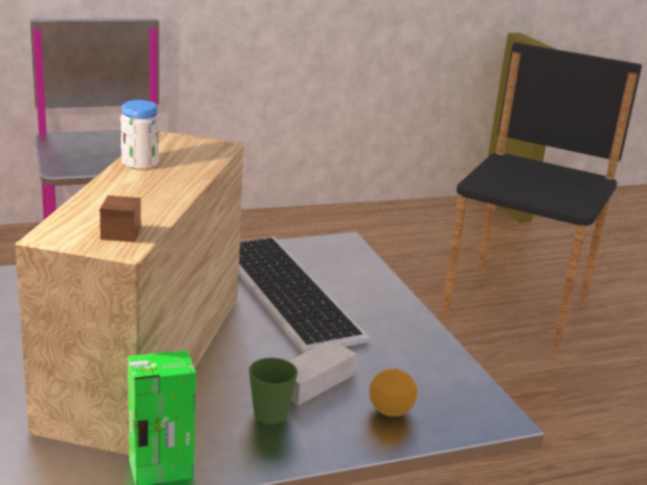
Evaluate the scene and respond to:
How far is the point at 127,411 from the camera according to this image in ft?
4.41

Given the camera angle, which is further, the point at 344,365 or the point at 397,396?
the point at 344,365

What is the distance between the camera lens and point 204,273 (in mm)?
1564

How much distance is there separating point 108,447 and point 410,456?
44.8 cm

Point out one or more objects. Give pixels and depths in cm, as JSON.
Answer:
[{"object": "cube", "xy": [120, 218], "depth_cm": 128.4}, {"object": "box", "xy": [162, 417], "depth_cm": 128.0}, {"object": "cup", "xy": [271, 395], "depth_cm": 143.9}]

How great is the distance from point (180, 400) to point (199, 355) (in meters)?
0.34

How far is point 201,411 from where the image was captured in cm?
148.7

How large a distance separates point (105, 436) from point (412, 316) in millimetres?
671

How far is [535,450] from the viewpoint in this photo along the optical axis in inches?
102.26

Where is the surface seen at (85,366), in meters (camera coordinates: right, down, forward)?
(-0.335, 0.174, 1.326)

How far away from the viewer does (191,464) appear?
4.366 feet

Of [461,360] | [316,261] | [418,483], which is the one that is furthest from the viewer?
[418,483]

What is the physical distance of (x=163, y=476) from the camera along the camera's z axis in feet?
4.34

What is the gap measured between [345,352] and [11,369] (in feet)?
1.82

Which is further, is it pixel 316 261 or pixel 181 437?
pixel 316 261

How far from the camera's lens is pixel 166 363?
4.198 feet

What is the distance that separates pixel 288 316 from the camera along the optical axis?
1.74 meters

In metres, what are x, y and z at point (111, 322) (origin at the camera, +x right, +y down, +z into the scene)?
(-0.289, 0.110, 1.286)
